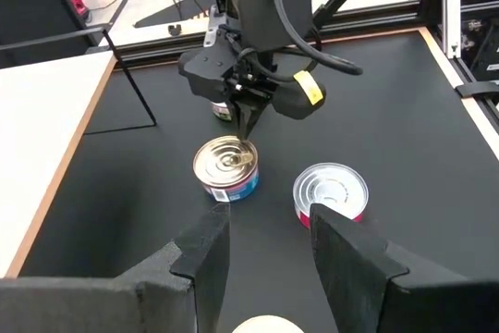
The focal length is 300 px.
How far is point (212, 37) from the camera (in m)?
0.670
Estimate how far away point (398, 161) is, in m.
0.416
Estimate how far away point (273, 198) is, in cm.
41.4
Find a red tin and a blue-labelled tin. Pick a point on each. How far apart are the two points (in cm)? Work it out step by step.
Red tin: pixel (331, 192), depth ≈ 36.5 cm
Blue-labelled tin: pixel (227, 168), depth ≈ 40.2 cm
Gap across the image ≈ 13.1 cm
Depth gap = 40.2 − 36.5 = 3.7 cm
Total distance = √(gap across the image² + depth gap²) = √(13.1² + 3.7²) = 13.6 cm
